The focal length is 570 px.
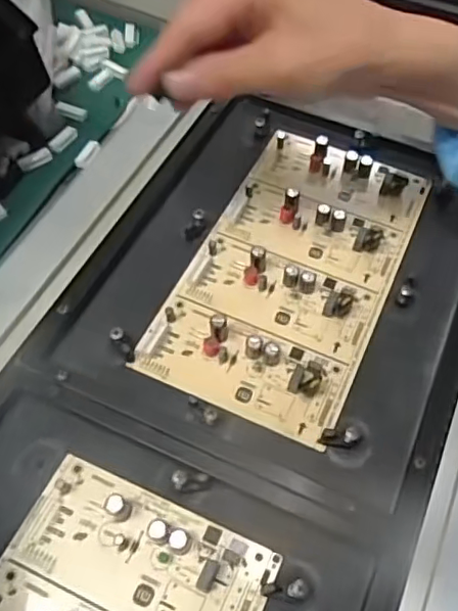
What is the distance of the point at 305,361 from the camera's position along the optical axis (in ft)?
1.125

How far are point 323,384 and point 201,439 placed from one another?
78 millimetres

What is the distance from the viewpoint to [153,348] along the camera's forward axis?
1.149 ft

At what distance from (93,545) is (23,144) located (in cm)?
27.9

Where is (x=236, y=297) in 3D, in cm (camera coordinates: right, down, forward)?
(0.6, -0.5, 36.9)

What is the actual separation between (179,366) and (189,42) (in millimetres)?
177

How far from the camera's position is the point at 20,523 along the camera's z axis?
0.300 metres

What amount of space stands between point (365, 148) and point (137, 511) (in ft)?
0.998

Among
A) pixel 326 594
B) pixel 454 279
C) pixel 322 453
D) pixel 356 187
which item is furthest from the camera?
pixel 356 187

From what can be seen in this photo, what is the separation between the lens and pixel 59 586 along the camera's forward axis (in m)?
0.284

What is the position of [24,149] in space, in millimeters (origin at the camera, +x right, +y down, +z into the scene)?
(-145, -111, 421)

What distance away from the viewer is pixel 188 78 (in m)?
0.299

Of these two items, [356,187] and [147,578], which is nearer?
[147,578]

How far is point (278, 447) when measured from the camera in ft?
1.037

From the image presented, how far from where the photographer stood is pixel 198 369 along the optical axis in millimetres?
343

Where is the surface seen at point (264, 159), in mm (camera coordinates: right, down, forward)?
(28, -111, 435)

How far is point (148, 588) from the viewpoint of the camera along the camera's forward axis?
0.282 metres

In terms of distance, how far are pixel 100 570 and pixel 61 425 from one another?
0.079 meters

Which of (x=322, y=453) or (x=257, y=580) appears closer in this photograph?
(x=257, y=580)

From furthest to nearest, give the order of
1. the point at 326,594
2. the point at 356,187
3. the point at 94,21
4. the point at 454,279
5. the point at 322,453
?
1. the point at 94,21
2. the point at 356,187
3. the point at 454,279
4. the point at 322,453
5. the point at 326,594

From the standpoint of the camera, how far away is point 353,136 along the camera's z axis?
434 millimetres

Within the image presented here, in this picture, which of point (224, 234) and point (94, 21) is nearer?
point (224, 234)

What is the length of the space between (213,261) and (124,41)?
9.08 inches
